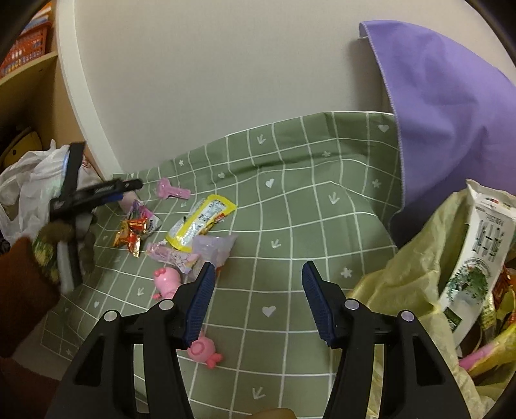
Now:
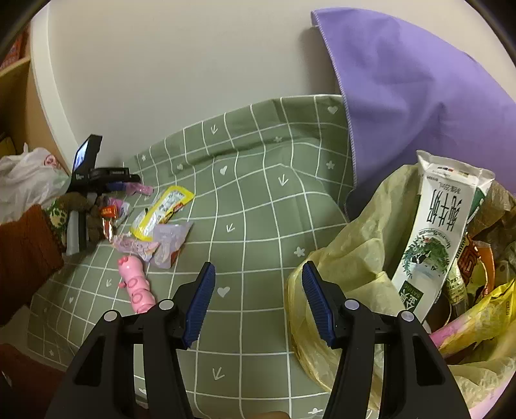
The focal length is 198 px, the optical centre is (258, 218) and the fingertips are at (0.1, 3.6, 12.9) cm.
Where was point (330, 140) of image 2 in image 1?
[378, 159]
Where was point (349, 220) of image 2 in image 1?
[395, 243]
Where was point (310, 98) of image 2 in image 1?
[362, 114]
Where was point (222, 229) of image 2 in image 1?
[267, 245]
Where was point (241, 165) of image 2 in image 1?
[288, 178]
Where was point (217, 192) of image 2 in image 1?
[261, 205]
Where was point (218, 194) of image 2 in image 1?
[263, 208]
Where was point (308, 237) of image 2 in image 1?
[356, 258]
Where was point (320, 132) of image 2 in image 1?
[368, 149]
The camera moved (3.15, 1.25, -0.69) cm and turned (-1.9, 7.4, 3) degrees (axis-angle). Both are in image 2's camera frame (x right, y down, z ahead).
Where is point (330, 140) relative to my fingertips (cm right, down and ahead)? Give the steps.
Match in image 1: (378, 159)
Lens distortion: too large to triangulate
Depth by eye: about 27.5 cm
Right of the camera: about 11.1 cm
Down from the camera: about -12.1 cm
From the fingertips = (right, down, depth) - fingertips = (11.1, -12.1, 27.5) - (0.1, 3.6, 12.9) = (11.0, -15.7, 14.6) cm
Between the fingers? no
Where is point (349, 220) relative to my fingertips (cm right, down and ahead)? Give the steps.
Match in image 1: (395, 243)
Lens distortion: too large to triangulate
Depth by eye: about 25.4 cm
Right of the camera: about 12.6 cm
Down from the camera: about 0.3 cm
From the fingertips = (right, down, depth) - fingertips = (12.6, 0.3, 25.4) - (0.1, 3.6, 12.9) = (12.5, -3.3, 12.5) cm
Between the fingers? no
